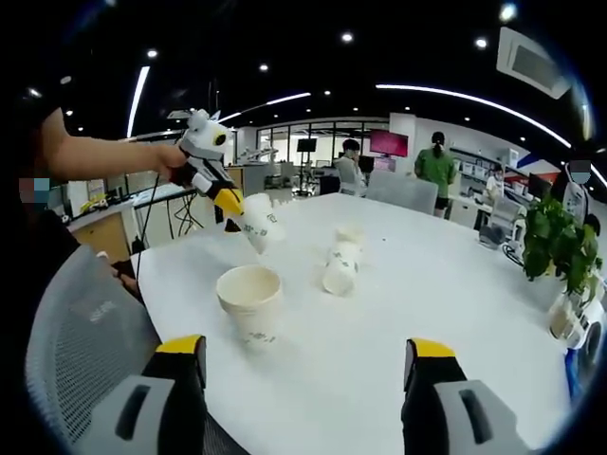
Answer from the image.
Let me check the distance from the surface at column 409, row 206 to the desk at column 427, row 284.
A: 50.1 inches
B: 32.2 inches
C: 121.1 inches
D: 77.9 inches
B
Please report the distance between the lens and the desk at column 427, row 284.
A: 9.8 inches
B: 14.9 inches
C: 22.7 inches
B
Could you check which is nearer to the camera, the surface at column 439, row 229 or the surface at column 219, row 186?
A: the surface at column 439, row 229
B: the surface at column 219, row 186
B
Compute the depth of the surface at column 409, row 206 in camera coordinates.
A: 254.6 inches
B: 138.9 inches
C: 41.3 inches
D: 75.8 inches
C
How distant is the surface at column 439, row 229 from the surface at column 269, row 153?
A: 1213.0 inches
B: 671.6 inches
C: 371.9 inches
D: 205.9 inches
D
What depth would a depth sensor at the camera report for the surface at column 269, row 153?
A: 110.4 inches
B: 200.3 inches
B
